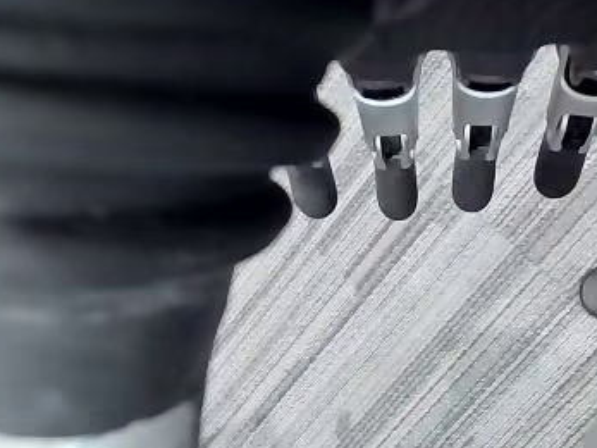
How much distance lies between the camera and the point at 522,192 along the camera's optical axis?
0.583 metres

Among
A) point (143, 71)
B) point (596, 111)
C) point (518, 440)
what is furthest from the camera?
point (518, 440)

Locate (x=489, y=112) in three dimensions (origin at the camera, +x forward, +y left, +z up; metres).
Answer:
(0.141, -0.053, 0.031)

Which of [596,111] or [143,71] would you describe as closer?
[143,71]

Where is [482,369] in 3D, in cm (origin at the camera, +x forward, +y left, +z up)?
(56.9, -21.4, -16.9)

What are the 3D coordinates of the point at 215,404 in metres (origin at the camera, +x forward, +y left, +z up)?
(0.737, 0.116, -0.255)

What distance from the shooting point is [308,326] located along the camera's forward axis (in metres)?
0.687

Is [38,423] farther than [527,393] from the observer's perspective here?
No

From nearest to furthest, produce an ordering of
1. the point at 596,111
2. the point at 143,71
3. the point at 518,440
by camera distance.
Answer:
the point at 143,71
the point at 596,111
the point at 518,440

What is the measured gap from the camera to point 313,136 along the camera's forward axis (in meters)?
0.067

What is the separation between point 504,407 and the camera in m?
0.549

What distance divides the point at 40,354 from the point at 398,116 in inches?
4.40

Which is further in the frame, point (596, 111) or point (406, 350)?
point (406, 350)

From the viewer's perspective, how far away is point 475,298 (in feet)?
1.928

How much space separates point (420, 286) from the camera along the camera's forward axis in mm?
623

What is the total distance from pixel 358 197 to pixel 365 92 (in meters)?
0.548

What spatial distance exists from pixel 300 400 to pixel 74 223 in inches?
26.07

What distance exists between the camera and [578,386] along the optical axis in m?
0.516

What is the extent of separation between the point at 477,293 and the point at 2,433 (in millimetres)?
580

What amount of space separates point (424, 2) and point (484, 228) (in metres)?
0.564

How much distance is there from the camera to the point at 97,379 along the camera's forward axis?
0.063 m

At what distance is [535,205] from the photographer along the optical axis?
0.574 m

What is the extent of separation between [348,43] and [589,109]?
91 mm
